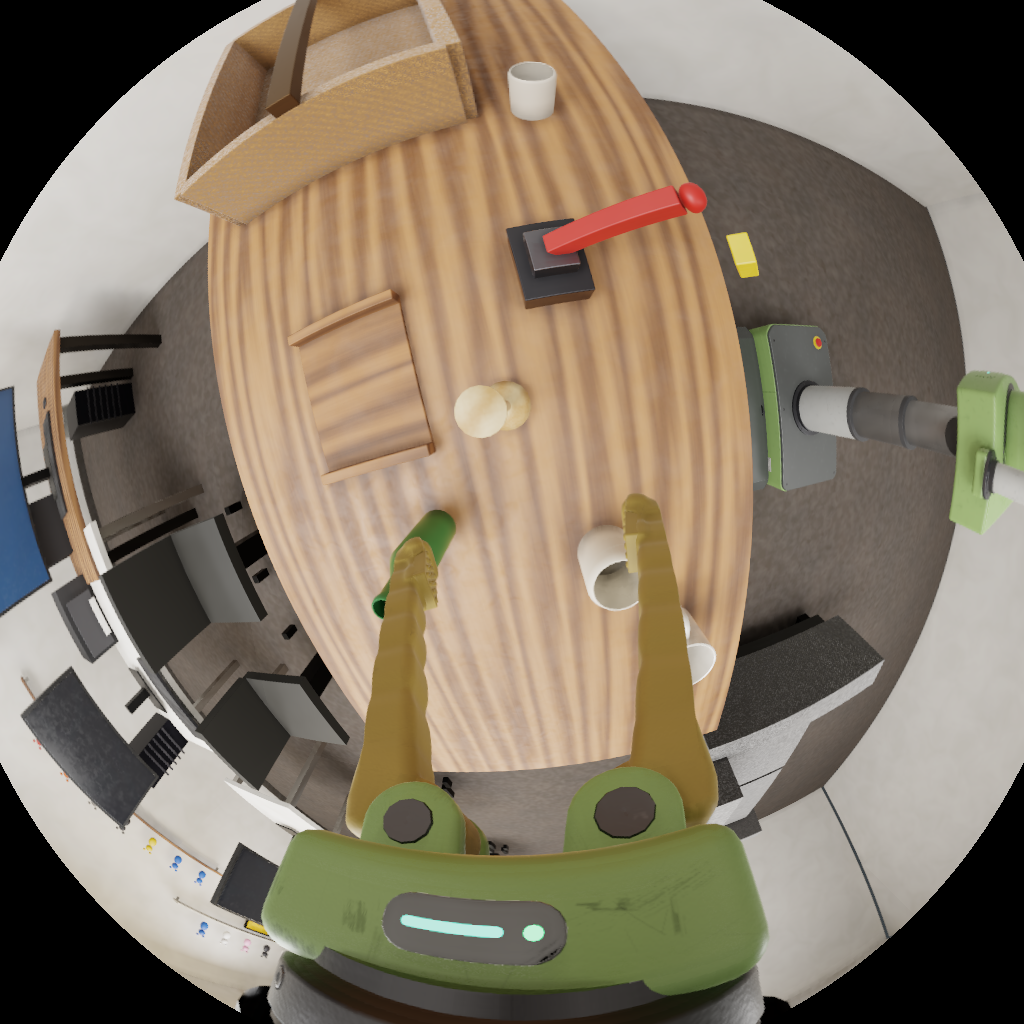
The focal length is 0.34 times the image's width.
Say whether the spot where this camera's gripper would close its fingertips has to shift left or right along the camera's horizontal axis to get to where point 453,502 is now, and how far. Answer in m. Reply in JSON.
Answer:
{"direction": "left", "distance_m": 0.093}

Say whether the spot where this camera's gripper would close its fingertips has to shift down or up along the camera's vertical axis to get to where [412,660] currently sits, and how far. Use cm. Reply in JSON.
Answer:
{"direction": "down", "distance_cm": 2.9}

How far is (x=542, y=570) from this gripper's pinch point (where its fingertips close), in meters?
0.363

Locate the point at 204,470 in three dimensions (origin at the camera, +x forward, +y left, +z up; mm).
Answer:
(1286, 1617, 218)

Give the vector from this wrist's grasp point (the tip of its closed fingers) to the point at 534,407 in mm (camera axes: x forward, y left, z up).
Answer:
(275, -23, 154)

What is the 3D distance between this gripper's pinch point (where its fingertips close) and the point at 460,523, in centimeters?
34.4

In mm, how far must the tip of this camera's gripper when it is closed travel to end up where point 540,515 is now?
326

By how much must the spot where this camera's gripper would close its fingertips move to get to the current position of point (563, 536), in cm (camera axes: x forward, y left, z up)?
(33.3, -6.9, -2.3)

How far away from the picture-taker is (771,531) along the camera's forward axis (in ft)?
4.099

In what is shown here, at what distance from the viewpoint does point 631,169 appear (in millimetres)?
313

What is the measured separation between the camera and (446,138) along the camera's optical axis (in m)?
0.303

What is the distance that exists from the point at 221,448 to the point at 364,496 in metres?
1.441

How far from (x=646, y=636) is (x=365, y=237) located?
0.591 meters

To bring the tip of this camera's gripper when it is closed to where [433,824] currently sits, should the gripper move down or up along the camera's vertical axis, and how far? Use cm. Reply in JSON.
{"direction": "down", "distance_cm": 3.7}

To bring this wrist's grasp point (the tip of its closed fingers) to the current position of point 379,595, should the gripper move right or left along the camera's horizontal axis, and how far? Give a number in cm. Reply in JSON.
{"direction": "left", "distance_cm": 13.3}

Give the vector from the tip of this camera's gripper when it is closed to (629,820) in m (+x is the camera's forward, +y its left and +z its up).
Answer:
(-0.139, -0.010, -0.031)

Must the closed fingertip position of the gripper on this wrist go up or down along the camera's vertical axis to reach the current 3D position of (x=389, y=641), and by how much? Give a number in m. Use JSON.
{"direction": "down", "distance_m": 0.027}

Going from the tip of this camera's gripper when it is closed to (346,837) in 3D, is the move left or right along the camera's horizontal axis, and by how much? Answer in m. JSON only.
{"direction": "left", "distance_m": 0.030}

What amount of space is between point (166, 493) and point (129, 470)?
1.974 feet

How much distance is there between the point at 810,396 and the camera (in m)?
0.776
